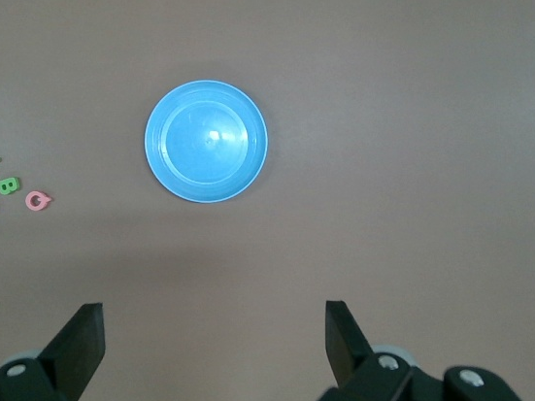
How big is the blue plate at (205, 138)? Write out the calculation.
Actual size ≈ 19.9 cm
Edges: (145, 141), (267, 141)
Size in pixels = 267 - 145 = 122 px
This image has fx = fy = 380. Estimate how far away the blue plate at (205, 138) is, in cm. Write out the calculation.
Depth = focal length × actual size / size in pixels = 380 × 19.9 / 122 = 62.0 cm
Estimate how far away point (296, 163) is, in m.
0.635
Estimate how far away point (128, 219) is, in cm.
63.1
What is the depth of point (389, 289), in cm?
64.0
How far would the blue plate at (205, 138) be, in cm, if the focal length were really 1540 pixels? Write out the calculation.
Depth = focal length × actual size / size in pixels = 1540 × 19.9 / 122 = 251.2 cm
